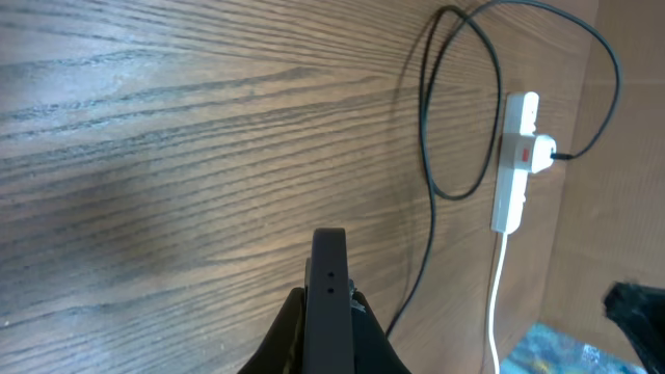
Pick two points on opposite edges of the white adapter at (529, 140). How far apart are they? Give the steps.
Physical span ≈ 20.2 cm
Edges: (518, 227), (535, 94)
Span in the image = √((535 − 518)² + (227 − 94)²) = 134 px
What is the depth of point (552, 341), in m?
0.885
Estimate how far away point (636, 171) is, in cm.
68.7
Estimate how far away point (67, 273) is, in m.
0.163
